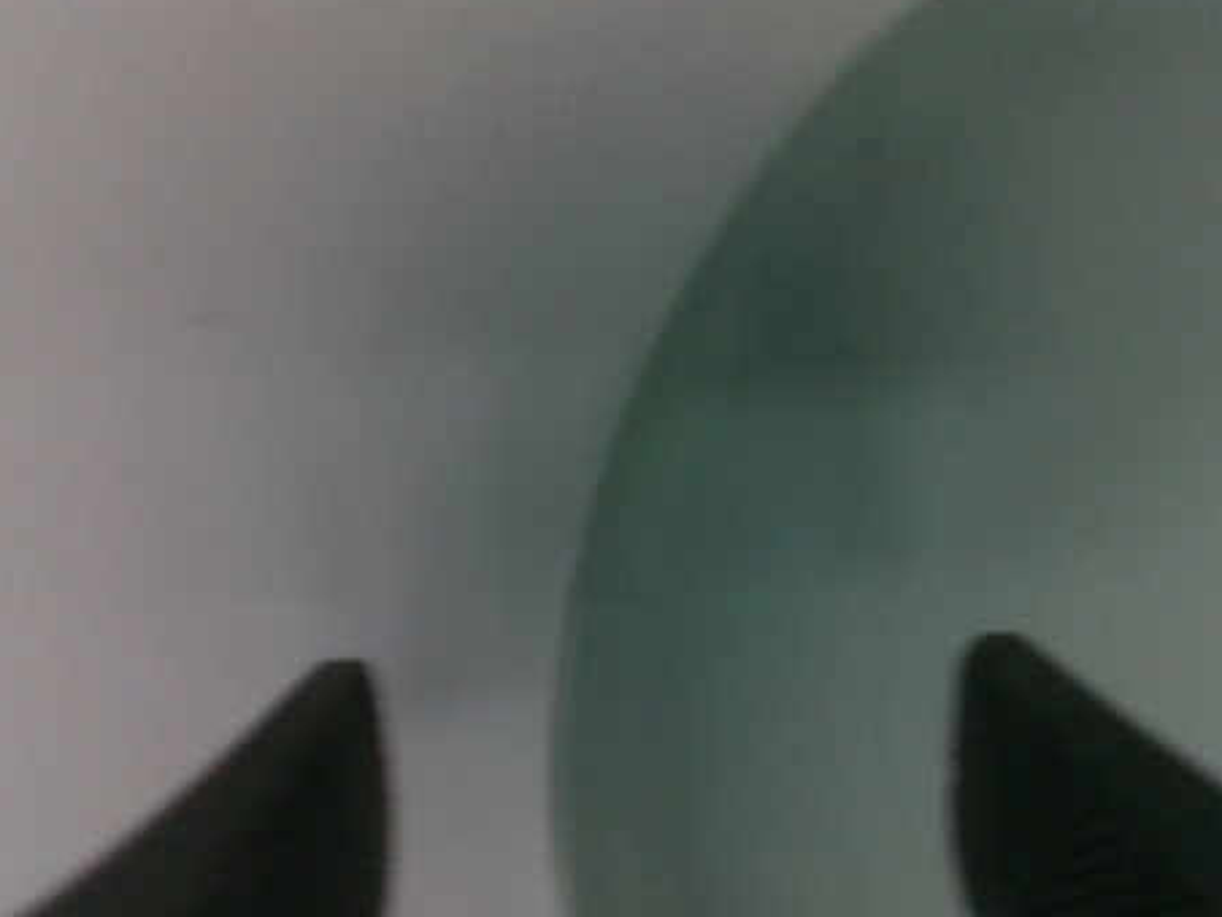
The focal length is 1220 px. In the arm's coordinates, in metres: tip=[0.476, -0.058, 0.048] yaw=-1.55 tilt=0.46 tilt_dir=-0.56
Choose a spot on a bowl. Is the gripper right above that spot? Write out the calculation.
Bowl: at (1074, 374)
Spot straight below the gripper: (646, 694)
Offset right in the picture ≈ 0.056 m
Offset up in the picture ≈ 0.034 m
Picture right, in the arm's axes = (cos(yaw), sin(yaw)) = (cos(-1.55), sin(-1.55)) = (0.021, -1.000)
Picture up, in the arm's axes = (-sin(yaw), cos(yaw)) = (1.000, 0.021)
Move = offset right × picture right + offset up × picture up = 0.056 × (0.021, -1.000) + 0.034 × (1.000, 0.021) = (0.035, -0.055) m
Goal = tip + move = (0.476, -0.058) + (0.035, -0.055) = (0.511, -0.113) m
Length of the move = √(0.035² + (-0.055)²) = 0.065 m
Lined up (within 0.02 m)? 0.065 ≥ 0.02, so no
